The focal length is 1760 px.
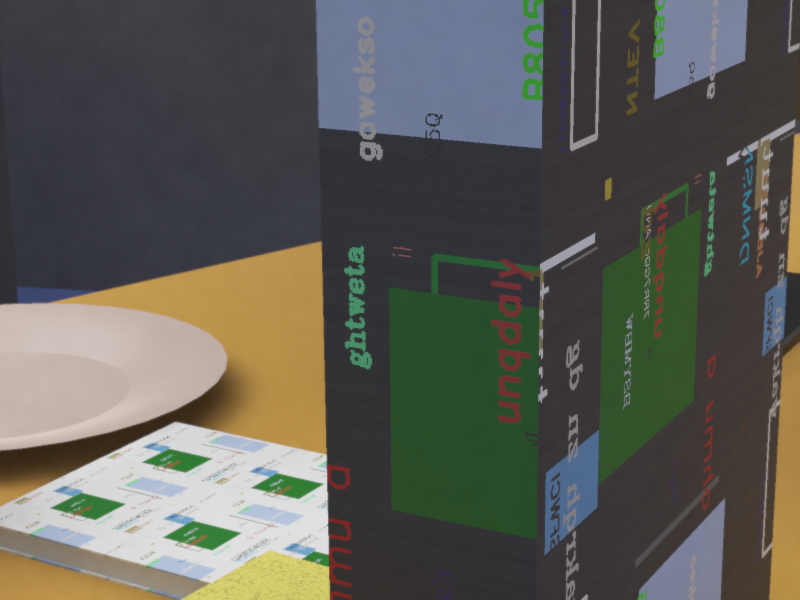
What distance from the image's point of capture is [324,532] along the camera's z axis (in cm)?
73.6

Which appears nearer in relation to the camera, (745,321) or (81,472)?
(745,321)

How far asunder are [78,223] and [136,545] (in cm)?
280.7

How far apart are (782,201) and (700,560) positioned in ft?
0.409

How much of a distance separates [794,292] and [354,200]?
2.277 feet

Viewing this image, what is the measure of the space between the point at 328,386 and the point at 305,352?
55.5cm

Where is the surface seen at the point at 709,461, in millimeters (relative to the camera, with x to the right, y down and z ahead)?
(98, 51, 556)

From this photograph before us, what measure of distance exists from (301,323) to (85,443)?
22.2cm

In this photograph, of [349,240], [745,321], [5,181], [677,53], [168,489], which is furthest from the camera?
[5,181]

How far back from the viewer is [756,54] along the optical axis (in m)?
0.546

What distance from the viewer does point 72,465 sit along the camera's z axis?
843 mm

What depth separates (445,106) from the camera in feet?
1.371

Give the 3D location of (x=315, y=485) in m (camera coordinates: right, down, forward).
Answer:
(-0.038, 0.083, 0.785)

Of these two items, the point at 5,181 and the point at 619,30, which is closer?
the point at 619,30

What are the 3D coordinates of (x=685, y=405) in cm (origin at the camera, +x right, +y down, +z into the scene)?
(8.6, 3.2, 52.7)

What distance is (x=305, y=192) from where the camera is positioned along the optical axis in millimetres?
3353

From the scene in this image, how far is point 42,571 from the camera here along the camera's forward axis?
729mm

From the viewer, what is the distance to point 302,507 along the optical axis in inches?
29.98

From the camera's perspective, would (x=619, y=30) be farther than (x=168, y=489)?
No

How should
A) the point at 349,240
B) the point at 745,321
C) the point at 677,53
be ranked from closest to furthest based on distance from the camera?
1. the point at 349,240
2. the point at 677,53
3. the point at 745,321

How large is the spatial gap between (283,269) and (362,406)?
73.7 cm

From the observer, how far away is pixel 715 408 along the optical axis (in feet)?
1.819

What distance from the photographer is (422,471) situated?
0.447m
